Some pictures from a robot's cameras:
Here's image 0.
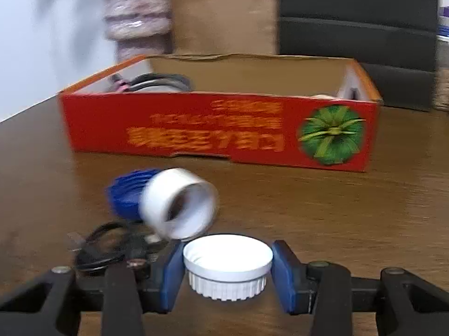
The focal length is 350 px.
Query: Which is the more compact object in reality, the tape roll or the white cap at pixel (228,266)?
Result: white cap
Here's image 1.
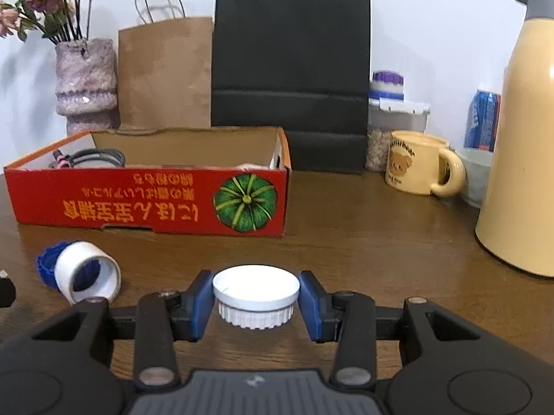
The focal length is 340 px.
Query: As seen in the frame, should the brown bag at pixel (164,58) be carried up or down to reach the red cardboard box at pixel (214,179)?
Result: down
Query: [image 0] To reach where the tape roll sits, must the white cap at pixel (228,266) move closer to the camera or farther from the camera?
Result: farther
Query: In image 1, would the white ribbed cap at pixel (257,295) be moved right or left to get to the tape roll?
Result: left
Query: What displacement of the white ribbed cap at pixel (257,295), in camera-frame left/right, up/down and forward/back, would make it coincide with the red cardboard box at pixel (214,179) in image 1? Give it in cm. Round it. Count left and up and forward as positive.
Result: [4, 5, 18]
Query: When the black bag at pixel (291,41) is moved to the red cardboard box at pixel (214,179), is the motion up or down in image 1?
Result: down
